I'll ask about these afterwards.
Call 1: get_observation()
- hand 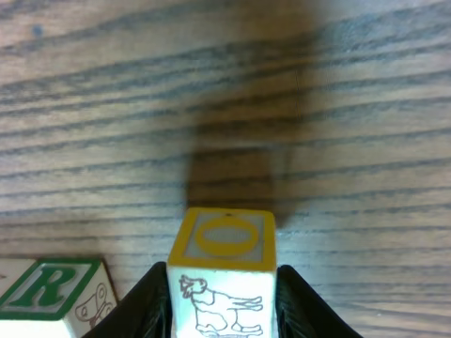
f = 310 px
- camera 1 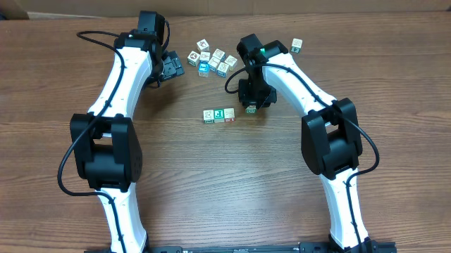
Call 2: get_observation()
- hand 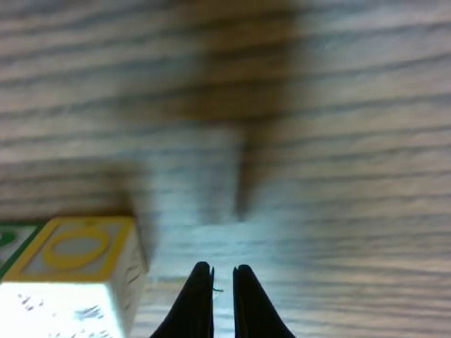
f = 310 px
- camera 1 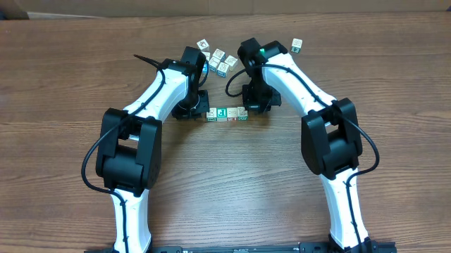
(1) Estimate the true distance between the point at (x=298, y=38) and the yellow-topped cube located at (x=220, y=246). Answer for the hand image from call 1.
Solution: 6.2 cm
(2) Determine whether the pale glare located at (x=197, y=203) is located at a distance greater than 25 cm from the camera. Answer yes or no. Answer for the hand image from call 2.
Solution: no
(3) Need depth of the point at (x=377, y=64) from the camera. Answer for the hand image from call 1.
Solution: 8.2 cm
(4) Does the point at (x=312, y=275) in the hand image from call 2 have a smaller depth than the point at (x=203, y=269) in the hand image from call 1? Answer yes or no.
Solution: no
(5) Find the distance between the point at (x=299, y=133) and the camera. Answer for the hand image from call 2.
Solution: 9.2 cm
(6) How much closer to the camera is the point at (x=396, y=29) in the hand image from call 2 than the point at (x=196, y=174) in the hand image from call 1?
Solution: 2.6 cm
